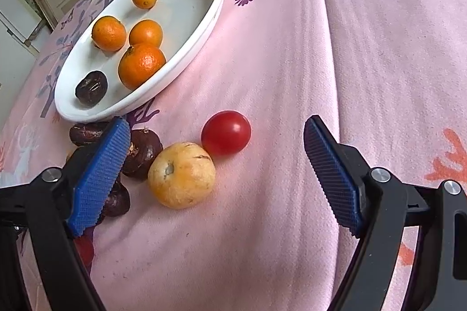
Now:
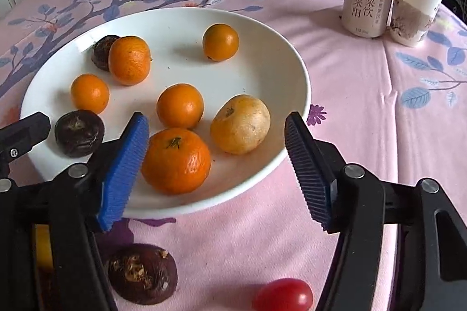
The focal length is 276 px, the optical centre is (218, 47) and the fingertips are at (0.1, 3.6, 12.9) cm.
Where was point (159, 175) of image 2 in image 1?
[127, 75]
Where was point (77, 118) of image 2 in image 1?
[86, 79]
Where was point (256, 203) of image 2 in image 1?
[208, 76]
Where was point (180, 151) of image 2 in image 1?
[134, 55]
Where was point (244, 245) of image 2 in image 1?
[204, 107]
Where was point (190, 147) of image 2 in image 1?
[141, 50]
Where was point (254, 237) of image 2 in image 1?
[210, 99]
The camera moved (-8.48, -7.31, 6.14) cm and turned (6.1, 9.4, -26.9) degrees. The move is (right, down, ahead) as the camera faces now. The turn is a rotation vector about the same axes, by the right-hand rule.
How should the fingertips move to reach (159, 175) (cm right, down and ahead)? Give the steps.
Same point in image 1: (127, 75)
Lens distortion: too large to triangulate
Depth ≈ 14.8 cm
Right of the camera ≈ -3.5 cm
Down from the camera ≈ 7.5 cm
From the fingertips = (right, down, depth) - fingertips = (-3.5, 7.5, 14.8) - (0.1, 3.6, 12.9) = (-3.6, 3.9, 1.9) cm
Between the fingers? no
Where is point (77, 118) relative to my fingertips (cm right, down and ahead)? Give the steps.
Same point in image 1: (86, 79)
Lens distortion: too large to triangulate
Depth ≈ 19.2 cm
Right of the camera ≈ -11.1 cm
Down from the camera ≈ 5.6 cm
From the fingertips = (right, down, depth) - fingertips = (-11.1, 5.6, 19.2) - (0.1, 3.6, 12.9) = (-11.2, 2.0, 6.3) cm
Between the fingers? no
